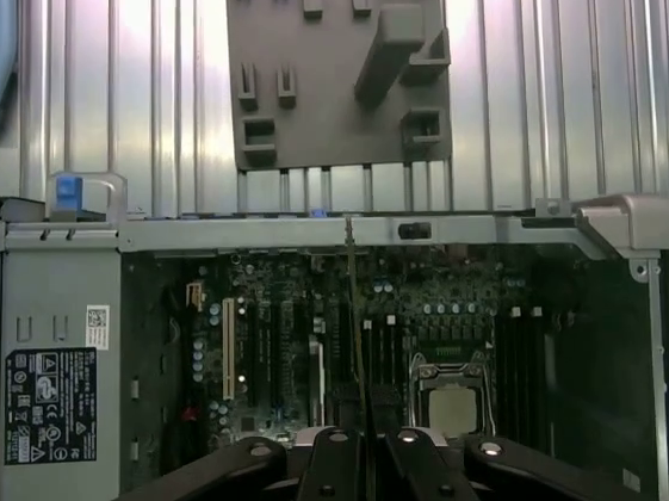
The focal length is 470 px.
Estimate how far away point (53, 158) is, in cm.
43.1
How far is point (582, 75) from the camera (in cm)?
47.6
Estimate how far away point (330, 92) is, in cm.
44.8
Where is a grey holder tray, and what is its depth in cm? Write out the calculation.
Location: (339, 37)
Edge pixels: (230, 56), (447, 44)
Span in pixels = √((447 − 230)² + (56 − 44)²) = 217 px
Actual span ≈ 20.0 cm
Distance = focal length × actual span ÷ span in pixels = 470 × 20.0 ÷ 217 = 43.3 cm
